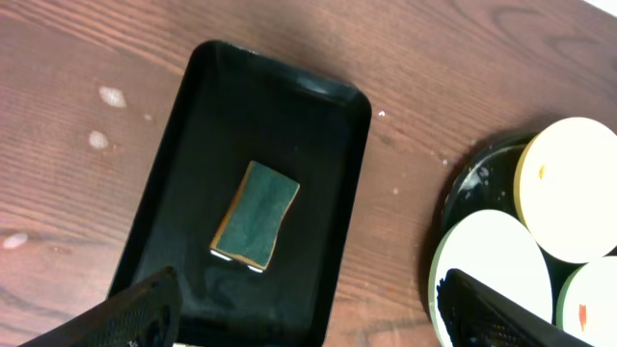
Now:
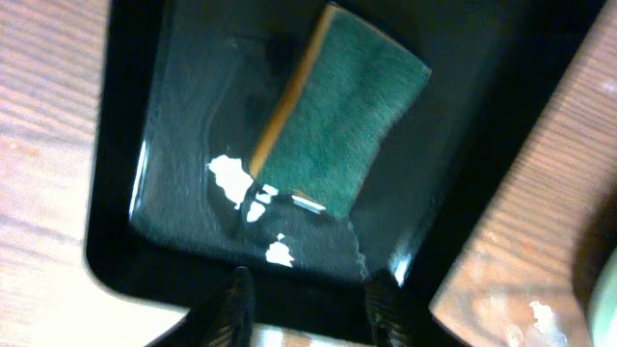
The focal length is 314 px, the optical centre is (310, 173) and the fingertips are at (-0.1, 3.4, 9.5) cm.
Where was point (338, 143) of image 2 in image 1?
[259, 223]
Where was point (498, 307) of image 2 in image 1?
[387, 342]
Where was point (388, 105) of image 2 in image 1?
[282, 202]
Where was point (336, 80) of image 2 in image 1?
[256, 193]
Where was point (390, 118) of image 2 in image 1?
[284, 208]
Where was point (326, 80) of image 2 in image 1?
[251, 193]
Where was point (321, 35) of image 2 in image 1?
[247, 173]
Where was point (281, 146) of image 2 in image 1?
[229, 227]
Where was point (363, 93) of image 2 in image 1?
[269, 198]
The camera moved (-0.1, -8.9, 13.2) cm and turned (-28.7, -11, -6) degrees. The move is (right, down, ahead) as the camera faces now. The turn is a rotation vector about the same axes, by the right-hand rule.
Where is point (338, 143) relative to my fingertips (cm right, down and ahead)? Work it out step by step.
Same point in image 1: (259, 223)
Lens distortion: small
Corrected for the turn = (259, 223) rotated by (28.7, 11, 6) degrees = (323, 58)
Parallax in y = 58 - 143 = -85 px
Pixels from centre = 58 - 173 = -115 px
Depth = (focal length * move down - pixels from centre * move ahead) / parallax = (314 * (-8.9) - (-115) * 13.2) / (-85) = (-2794.6 - (-1518)) / (-85) = -1276.6 / (-85) = 15.0 cm
Right of the camera = (x - centre x) * depth / focal length = (338 - 310) * 15.0 / 314 = 1.3 cm
Down from the camera = (y - centre y) * depth / focal length = (143 - 173) * 15.0 / 314 = -1.4 cm
From the fingertips = (right, down, depth) - fingertips = (1.3, -1.4, 15.0) - (-0.1, 3.4, 9.5) = (1.4, -4.8, 5.5) cm
Would the fingertips close on that exact spot? no
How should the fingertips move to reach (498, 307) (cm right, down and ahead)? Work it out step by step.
Same point in image 1: (387, 342)
Lens distortion: small
Corrected for the turn = (387, 342) rotated by (28.7, 11, 6) degrees = (432, 184)
Parallax in y = 184 - 307 = -123 px
Pixels from centre = 184 - 173 = 11 px
Depth = (focal length * move down - pixels from centre * move ahead) / parallax = (314 * (-8.9) - 11 * 13.2) / (-123) = (-2794.6 - 145.2) / (-123) = -2939.8 / (-123) = 23.9 cm
Right of the camera ~ 14.5 cm
Down from the camera ~ 10.3 cm
From the fingertips = (right, down, depth) - fingertips = (14.5, 10.3, 23.9) - (-0.1, 3.4, 9.5) = (14.6, 6.9, 14.4) cm
Would the fingertips close on that exact spot? no
